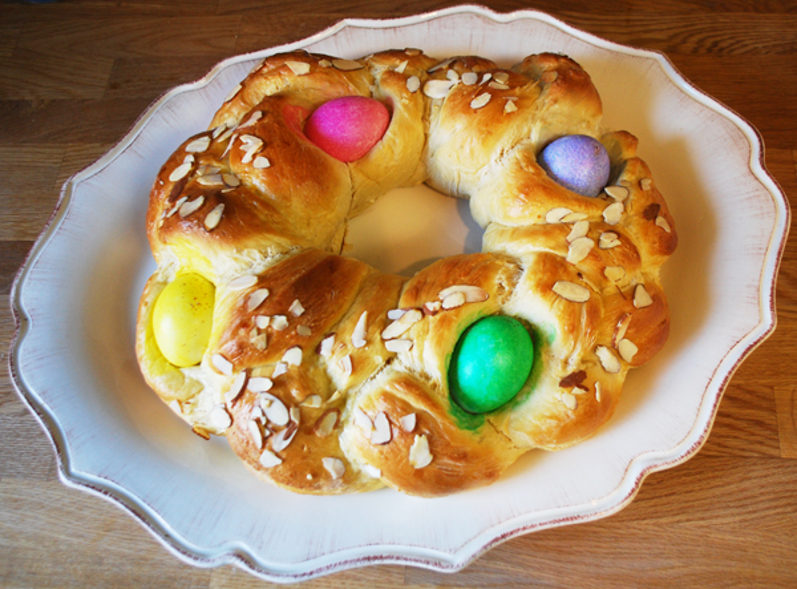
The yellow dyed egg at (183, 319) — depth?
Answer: I'd say 35.6 centimetres.
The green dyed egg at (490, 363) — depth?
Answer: I'd say 33.7 centimetres.
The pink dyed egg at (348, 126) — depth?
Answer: I'd say 39.6 centimetres.
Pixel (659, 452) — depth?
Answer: I'd say 36.2 centimetres.
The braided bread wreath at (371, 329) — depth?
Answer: I'd say 35.2 centimetres.
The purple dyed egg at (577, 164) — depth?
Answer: I'd say 38.2 centimetres.
